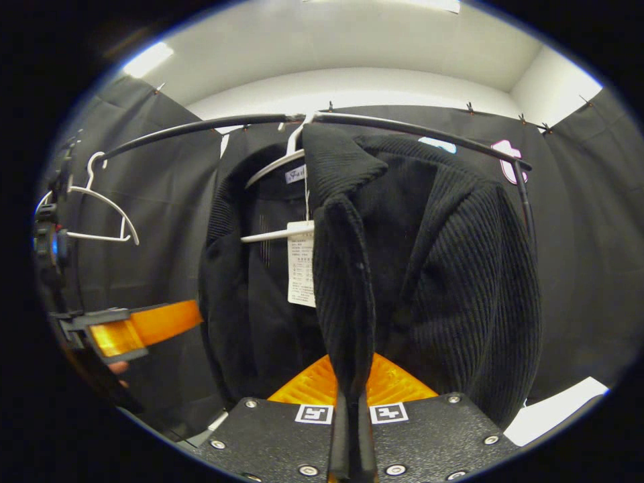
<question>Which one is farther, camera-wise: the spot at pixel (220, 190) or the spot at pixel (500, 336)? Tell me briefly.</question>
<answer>The spot at pixel (220, 190) is more distant.</answer>
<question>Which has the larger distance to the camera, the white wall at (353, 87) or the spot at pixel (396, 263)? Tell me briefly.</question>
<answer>The white wall at (353, 87) lies farther out.</answer>
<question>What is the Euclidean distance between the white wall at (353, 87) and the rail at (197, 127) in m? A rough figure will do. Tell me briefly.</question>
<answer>Straight line: 1.34 metres.</answer>
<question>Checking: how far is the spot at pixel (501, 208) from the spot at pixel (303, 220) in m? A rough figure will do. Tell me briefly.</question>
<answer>It comes to 0.19 metres.</answer>
